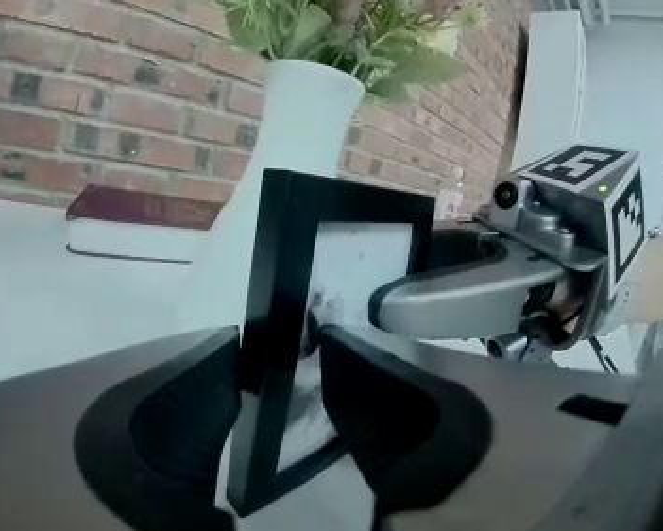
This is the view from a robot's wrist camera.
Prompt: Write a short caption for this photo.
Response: Two grippers hold a black picture frame in front of a brick wall.

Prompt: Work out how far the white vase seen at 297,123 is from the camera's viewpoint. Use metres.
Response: 0.127

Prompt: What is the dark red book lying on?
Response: A white surface

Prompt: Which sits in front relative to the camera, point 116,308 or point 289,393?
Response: point 289,393

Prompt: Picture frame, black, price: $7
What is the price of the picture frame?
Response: The picture frame costs $7.

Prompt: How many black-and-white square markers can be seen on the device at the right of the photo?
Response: Two black-and-white square markers can be seen.

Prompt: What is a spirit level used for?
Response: A spirit level is used to check whether a surface is perfectly horizontal or vertical.

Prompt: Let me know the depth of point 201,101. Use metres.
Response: 0.369

